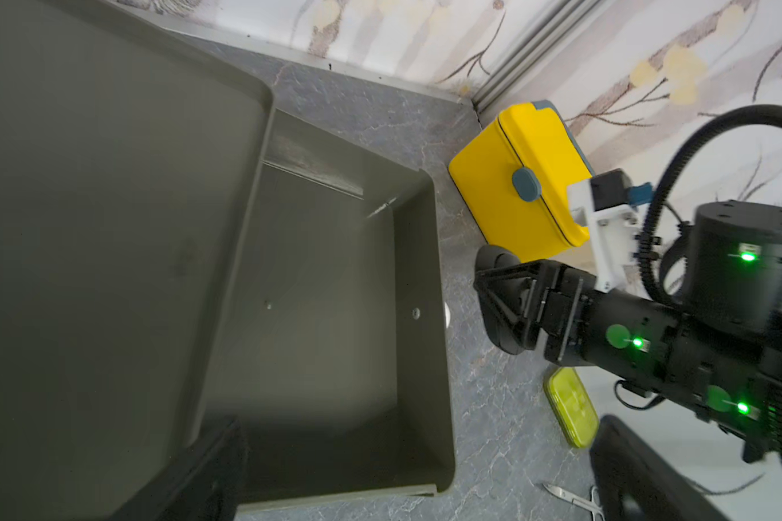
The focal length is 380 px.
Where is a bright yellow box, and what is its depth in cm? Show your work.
Position in the image: (515, 169)
Edges: (492, 121), (563, 249)
Size in pixels = √((563 − 492)² + (249 − 121)²) = 146 px
Real size ≈ 20.2 cm
Depth = focal length × real size / size in pixels = 380 × 20.2 / 146 = 52.6 cm
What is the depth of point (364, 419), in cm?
24.2
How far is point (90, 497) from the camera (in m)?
0.117
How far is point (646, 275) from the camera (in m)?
0.271
